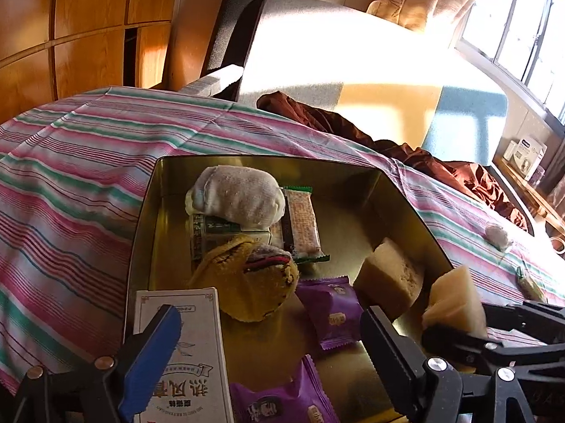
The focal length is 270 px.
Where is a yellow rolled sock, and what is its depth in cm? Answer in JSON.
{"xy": [254, 278], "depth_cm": 17.7}
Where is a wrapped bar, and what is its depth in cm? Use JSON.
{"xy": [301, 226], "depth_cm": 26.5}
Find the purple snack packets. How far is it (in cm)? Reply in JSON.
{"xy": [284, 408], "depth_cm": 12.8}
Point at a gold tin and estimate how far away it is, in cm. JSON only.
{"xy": [149, 234], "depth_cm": 22.3}
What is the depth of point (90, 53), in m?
0.608
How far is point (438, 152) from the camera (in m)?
0.900
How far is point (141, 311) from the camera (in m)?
0.139
